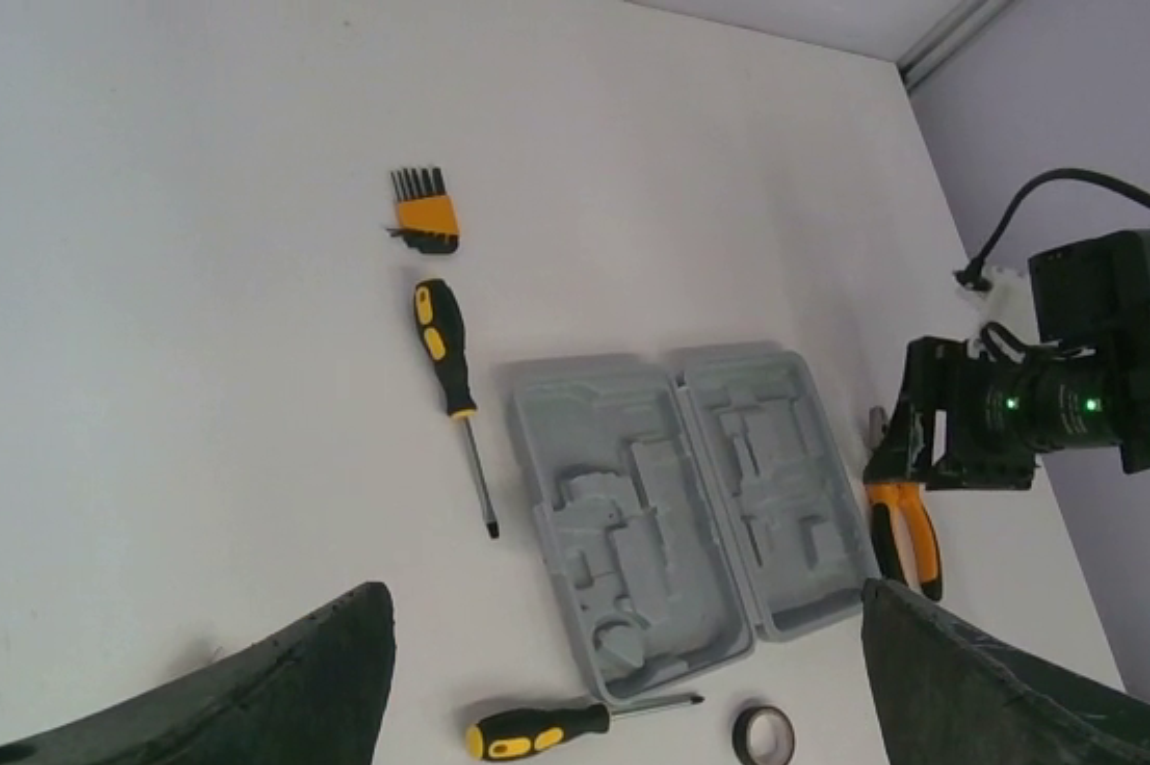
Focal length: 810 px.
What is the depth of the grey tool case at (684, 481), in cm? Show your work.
Actual size ≈ 20.3 cm
Edge pixels: (647, 363), (740, 656)
Apparent size = sqrt((740 - 647)^2 + (656 - 363)^2) = 307 px
Depth = focal length * actual size / apparent size = 810 * 20.3 / 307 = 53.6 cm
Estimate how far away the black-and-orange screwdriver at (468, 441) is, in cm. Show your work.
Actual size ≈ 15.5 cm
Edge pixels: (428, 279), (493, 537)
Apparent size = sqrt((493 - 428)^2 + (537 - 279)^2) = 266 px
Depth = focal length * actual size / apparent size = 810 * 15.5 / 266 = 47.2 cm
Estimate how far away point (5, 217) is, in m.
0.389
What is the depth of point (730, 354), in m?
0.612
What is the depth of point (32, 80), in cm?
41.4
